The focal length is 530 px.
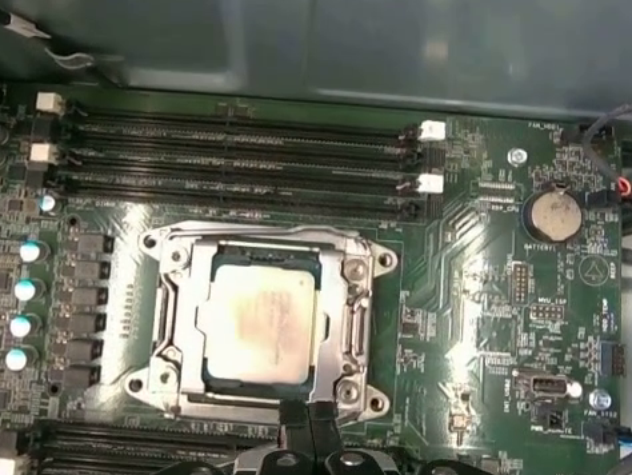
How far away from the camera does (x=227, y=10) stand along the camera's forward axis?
15.2cm

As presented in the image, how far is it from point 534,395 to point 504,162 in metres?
0.093

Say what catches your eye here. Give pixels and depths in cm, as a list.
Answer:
- closed cpu cover (350, 319): 20.5 cm

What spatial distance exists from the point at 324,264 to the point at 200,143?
2.72 inches

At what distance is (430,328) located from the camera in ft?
0.702

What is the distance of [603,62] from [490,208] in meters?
0.067

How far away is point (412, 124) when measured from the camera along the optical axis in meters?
0.208

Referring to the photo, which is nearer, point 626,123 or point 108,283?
point 108,283

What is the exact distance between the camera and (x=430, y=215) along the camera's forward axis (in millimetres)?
217

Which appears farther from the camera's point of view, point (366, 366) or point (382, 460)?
point (366, 366)

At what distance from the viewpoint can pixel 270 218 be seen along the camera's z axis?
211 millimetres

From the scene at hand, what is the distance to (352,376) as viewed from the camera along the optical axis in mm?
204

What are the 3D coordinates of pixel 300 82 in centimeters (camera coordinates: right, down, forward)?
(-0.6, -6.0, 20.3)

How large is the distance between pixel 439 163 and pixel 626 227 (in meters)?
0.094

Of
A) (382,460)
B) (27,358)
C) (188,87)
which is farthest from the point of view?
(188,87)

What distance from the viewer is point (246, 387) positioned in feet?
0.666

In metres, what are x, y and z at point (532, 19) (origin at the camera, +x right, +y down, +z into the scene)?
(0.061, -0.061, 0.151)

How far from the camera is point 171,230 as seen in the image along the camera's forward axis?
206 mm
